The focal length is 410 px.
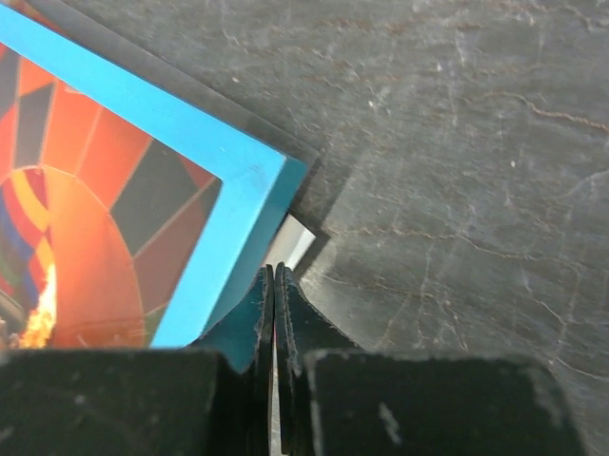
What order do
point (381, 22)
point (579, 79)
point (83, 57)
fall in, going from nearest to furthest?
1. point (579, 79)
2. point (381, 22)
3. point (83, 57)

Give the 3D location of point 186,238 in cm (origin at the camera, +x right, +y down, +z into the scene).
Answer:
(-5.8, 0.5, 19.9)

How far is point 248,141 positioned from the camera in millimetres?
153

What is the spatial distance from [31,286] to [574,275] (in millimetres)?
283

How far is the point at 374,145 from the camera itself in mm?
169

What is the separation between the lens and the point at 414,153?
162mm

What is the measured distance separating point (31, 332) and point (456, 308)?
0.247m

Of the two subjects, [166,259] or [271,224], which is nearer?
[271,224]

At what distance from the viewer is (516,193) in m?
0.147

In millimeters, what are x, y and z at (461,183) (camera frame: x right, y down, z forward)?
(57, -16, 155)

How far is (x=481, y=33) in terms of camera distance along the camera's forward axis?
15.5 centimetres

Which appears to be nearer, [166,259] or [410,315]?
[410,315]

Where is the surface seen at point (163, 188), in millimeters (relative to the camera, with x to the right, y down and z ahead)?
(-73, -20, 207)

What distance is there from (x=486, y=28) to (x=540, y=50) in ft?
0.067

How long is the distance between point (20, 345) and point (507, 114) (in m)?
0.295

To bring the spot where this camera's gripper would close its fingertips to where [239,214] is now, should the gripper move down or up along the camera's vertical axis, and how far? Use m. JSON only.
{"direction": "up", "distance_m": 0.023}

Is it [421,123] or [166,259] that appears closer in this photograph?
[421,123]

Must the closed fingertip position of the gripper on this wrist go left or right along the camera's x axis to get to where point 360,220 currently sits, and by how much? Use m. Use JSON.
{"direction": "right", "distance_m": 0.033}

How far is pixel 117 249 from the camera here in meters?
0.218

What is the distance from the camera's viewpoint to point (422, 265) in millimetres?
159

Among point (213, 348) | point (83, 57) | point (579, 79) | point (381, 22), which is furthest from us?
point (83, 57)

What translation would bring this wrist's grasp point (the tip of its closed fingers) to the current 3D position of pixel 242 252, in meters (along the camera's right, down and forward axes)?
(-0.013, -0.008, 0.007)

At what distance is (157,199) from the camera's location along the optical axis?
0.682 ft

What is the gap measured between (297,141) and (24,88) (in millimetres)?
206

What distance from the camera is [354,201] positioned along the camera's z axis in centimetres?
17.1

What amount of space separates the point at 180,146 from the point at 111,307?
107mm

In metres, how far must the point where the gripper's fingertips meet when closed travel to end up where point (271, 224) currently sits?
0.024
